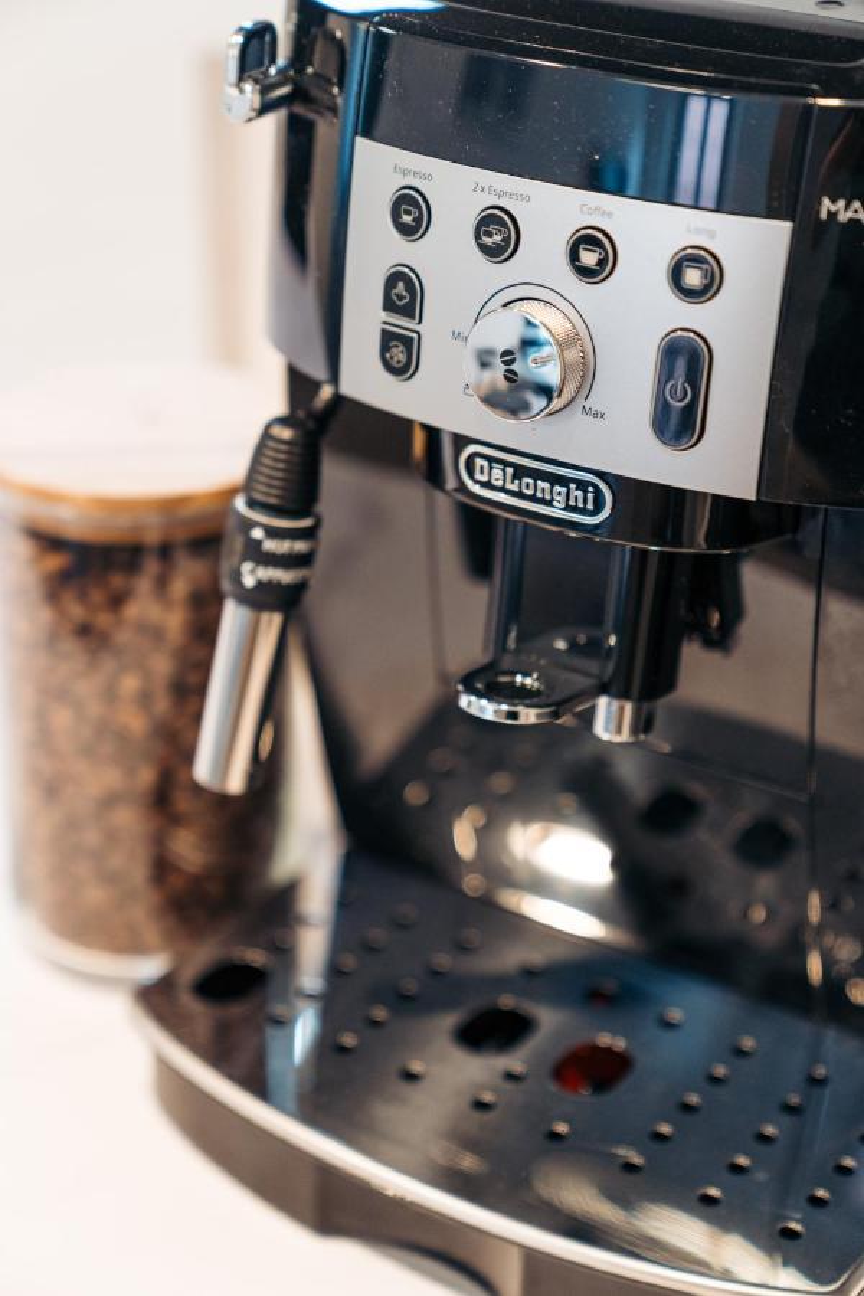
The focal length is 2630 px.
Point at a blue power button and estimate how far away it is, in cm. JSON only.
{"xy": [681, 389], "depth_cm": 76.8}
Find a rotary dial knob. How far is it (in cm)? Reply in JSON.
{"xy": [526, 360], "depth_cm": 77.9}
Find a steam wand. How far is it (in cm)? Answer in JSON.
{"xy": [259, 595], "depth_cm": 89.1}
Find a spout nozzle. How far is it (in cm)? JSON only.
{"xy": [239, 699], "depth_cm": 91.4}
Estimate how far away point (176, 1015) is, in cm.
95.9
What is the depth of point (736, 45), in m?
0.758
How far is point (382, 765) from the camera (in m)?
1.048
